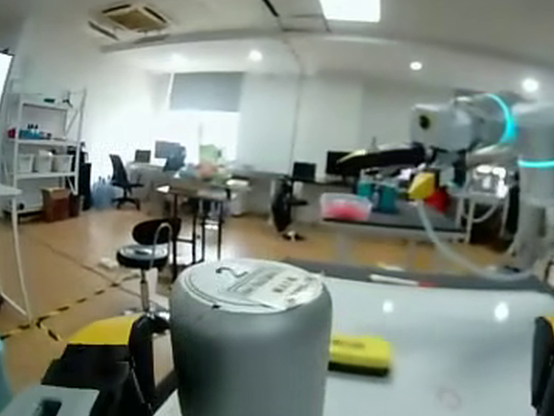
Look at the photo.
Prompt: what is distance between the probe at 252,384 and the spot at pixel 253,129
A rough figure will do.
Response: roughly 496 cm

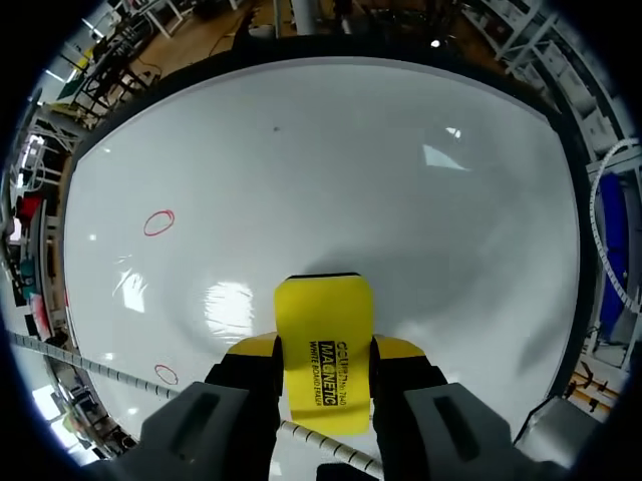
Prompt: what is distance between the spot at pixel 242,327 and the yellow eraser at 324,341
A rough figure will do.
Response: roughly 8 cm

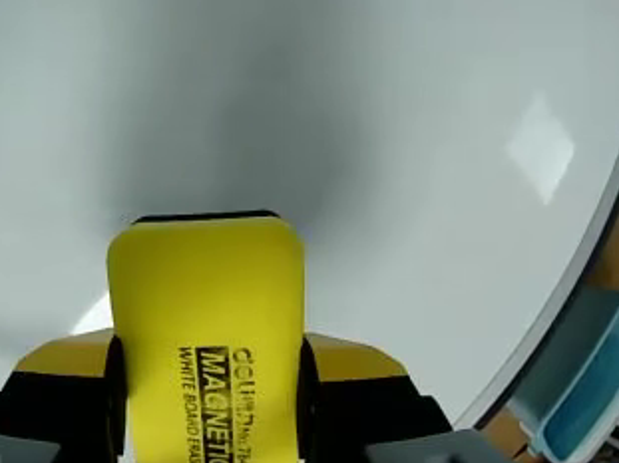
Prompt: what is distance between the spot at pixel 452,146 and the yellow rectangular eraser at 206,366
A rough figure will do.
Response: roughly 15 cm

